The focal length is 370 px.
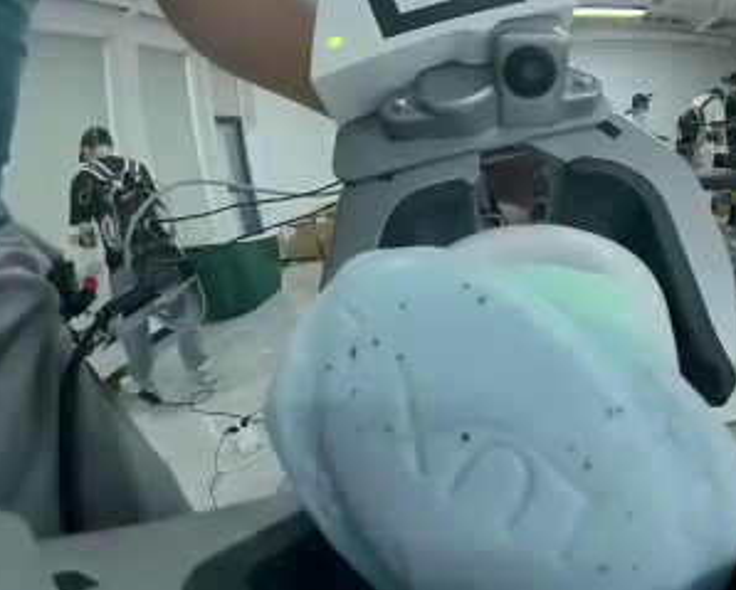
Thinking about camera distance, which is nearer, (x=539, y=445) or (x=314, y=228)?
(x=539, y=445)

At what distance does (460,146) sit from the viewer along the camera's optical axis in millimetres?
124

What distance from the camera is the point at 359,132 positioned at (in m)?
0.143

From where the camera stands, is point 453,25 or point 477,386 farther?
point 453,25

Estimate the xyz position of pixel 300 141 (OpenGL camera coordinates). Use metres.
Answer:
(-0.865, 1.752, -4.461)

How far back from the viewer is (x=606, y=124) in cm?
11.3

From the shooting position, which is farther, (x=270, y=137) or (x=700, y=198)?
(x=270, y=137)

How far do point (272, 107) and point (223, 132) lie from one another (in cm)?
61.9

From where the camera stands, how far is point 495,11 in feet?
0.344

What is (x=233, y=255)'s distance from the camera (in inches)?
133.59

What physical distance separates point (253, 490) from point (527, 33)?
5.432ft

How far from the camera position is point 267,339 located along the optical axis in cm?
279.7

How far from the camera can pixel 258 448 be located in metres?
1.643

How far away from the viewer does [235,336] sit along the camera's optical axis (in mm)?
3033

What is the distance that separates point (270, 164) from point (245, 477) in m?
3.842

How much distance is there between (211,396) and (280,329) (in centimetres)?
80.2

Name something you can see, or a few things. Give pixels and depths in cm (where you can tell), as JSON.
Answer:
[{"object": "pale blue bar", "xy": [510, 448], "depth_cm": 7.9}, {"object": "green bar", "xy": [606, 295]}]

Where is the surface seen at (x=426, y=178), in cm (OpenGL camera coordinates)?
(1.8, 4.1, -12.8)
